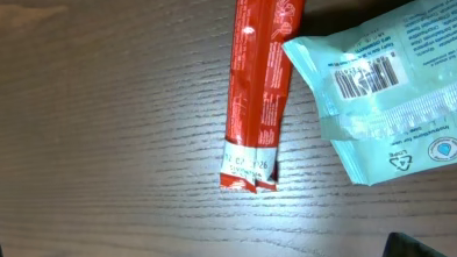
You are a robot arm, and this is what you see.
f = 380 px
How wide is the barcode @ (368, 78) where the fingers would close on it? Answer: 1.3 centimetres
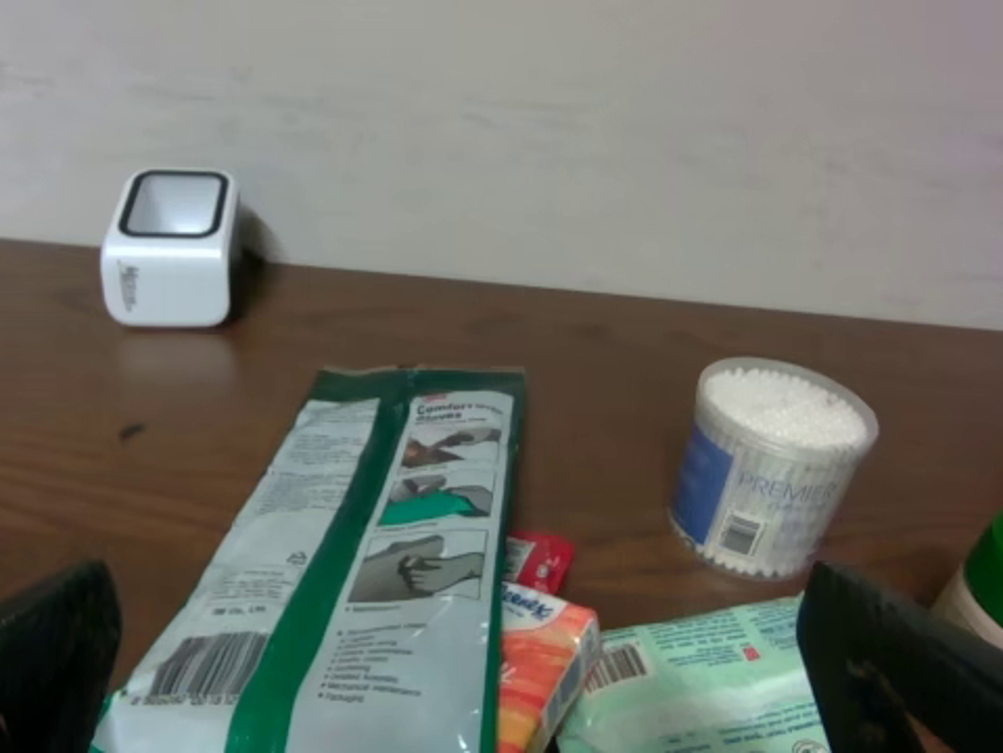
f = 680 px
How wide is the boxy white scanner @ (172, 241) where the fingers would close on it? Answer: 9.2 centimetres
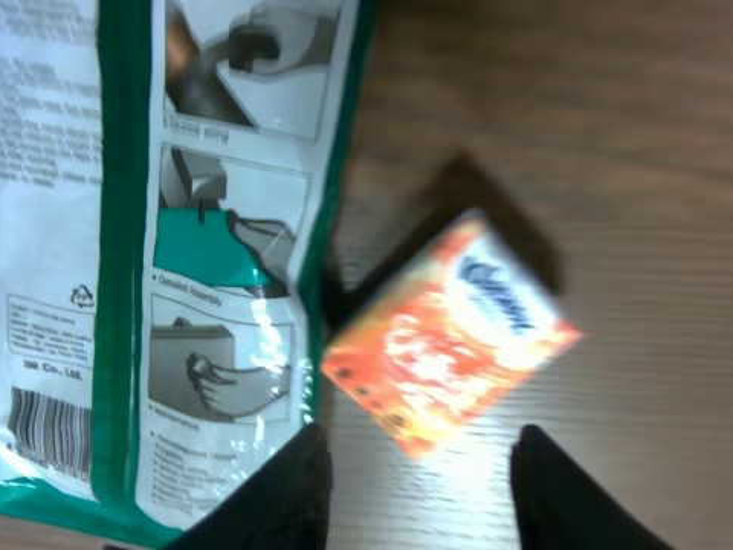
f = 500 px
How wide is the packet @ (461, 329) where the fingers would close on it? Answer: 7.0 centimetres
